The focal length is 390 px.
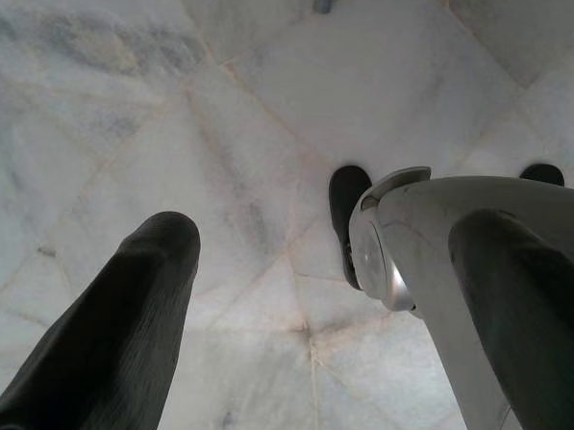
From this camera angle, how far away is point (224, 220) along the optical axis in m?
0.60

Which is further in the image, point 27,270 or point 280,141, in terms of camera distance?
point 27,270

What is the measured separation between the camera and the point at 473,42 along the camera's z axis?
555mm

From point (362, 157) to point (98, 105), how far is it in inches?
15.88

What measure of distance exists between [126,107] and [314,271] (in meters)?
0.38

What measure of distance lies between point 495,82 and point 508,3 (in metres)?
0.12

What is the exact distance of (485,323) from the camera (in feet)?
0.28

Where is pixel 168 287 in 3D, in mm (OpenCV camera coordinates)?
(-23, 14, 78)

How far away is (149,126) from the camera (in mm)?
591

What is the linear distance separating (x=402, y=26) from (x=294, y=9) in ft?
0.52

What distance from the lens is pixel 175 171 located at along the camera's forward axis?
599mm

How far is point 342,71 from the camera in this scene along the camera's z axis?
561mm

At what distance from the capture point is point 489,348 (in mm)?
85

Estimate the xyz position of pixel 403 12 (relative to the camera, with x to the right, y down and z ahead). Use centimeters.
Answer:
(16.8, -29.2, 55.4)

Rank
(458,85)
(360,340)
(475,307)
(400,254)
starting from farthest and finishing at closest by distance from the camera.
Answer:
(360,340), (458,85), (400,254), (475,307)

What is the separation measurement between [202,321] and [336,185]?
0.30m

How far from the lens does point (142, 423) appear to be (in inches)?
2.73

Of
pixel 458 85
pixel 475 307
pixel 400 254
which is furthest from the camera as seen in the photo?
pixel 458 85

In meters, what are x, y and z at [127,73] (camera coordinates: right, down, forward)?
(-0.237, -0.210, 0.584)

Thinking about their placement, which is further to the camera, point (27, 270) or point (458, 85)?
point (27, 270)

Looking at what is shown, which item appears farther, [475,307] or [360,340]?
[360,340]

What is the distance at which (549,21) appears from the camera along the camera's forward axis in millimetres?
552

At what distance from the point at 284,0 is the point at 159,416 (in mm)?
601
